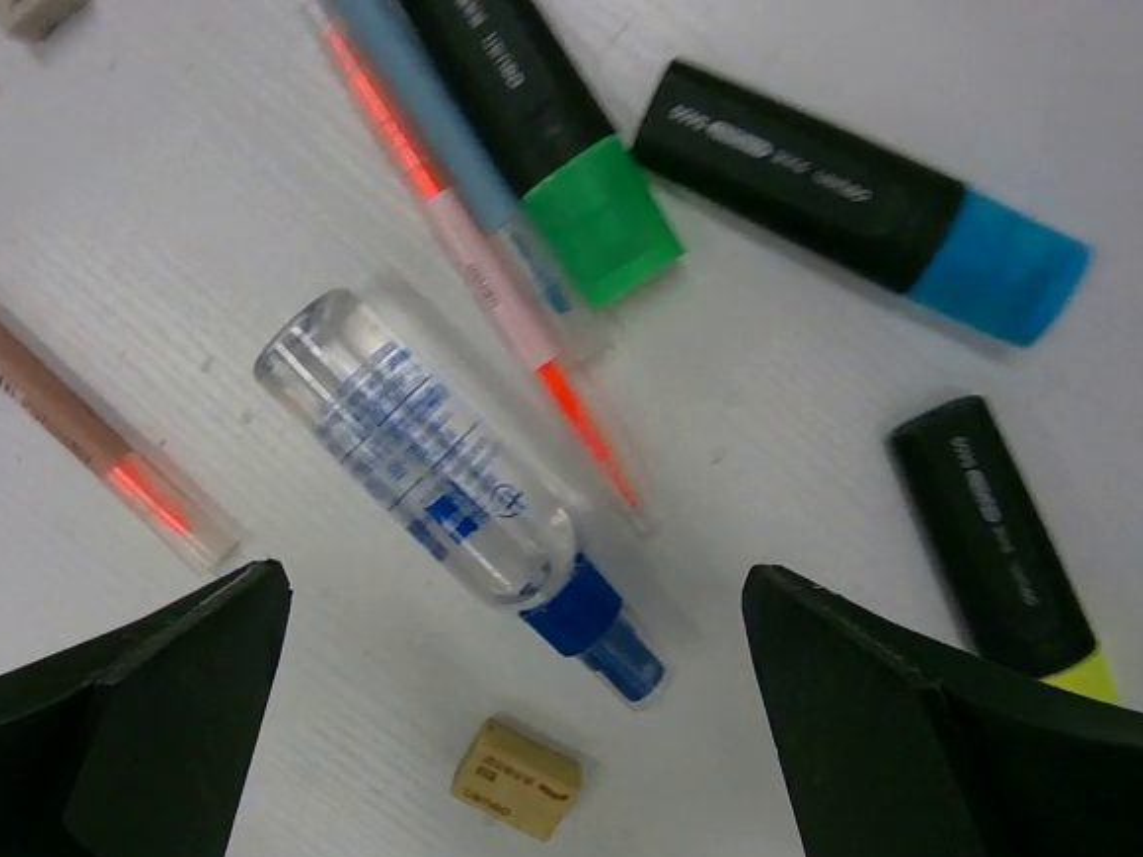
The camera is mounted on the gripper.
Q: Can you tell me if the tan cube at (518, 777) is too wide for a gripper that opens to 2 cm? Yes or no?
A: yes
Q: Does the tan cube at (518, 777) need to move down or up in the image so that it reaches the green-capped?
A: up
